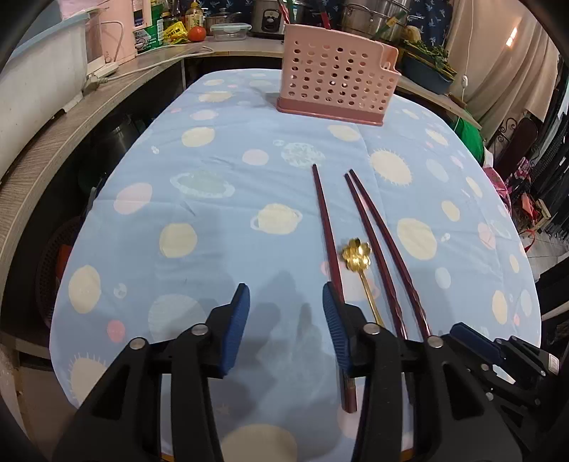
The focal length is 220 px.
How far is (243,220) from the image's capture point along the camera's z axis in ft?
0.617

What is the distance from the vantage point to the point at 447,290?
168 millimetres

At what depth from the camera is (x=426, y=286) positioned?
16.9 centimetres

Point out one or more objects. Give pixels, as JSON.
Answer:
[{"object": "wooden counter", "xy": [64, 127]}]

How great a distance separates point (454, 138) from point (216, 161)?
549 millimetres

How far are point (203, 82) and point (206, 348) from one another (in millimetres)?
500

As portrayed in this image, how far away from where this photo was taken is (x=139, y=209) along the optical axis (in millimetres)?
181

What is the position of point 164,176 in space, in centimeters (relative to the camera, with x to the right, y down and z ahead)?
(-13.1, -5.9, 20.8)

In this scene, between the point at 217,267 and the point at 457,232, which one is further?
the point at 457,232

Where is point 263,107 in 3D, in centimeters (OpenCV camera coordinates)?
(-3.5, -19.5, 30.7)

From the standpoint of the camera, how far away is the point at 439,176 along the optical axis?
267mm

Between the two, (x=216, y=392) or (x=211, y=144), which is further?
(x=211, y=144)

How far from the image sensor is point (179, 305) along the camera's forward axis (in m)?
0.141

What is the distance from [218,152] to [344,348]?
0.770 feet

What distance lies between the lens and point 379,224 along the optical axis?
0.201m

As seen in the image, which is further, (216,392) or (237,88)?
(237,88)

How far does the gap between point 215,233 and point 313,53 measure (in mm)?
268

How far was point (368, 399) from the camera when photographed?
44 mm
